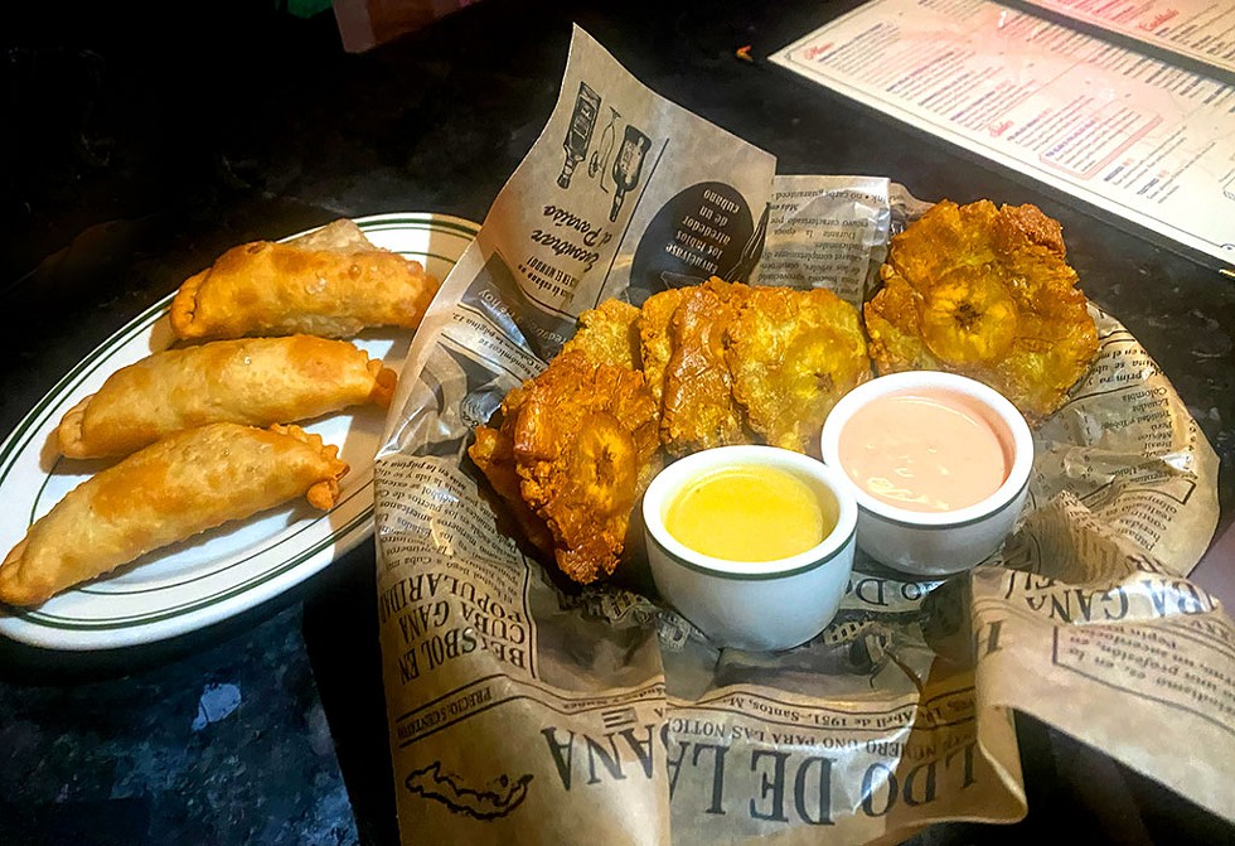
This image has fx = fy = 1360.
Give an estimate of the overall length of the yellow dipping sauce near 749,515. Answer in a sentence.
End to end, the yellow dipping sauce near 749,515 spans about 5.3 cm.
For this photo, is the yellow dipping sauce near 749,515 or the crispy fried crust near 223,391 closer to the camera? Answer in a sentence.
Of the yellow dipping sauce near 749,515 and the crispy fried crust near 223,391, the camera is closer to the yellow dipping sauce.
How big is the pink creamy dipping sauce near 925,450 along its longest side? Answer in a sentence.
A ruler laid along the pink creamy dipping sauce near 925,450 would read about 5.7 cm.
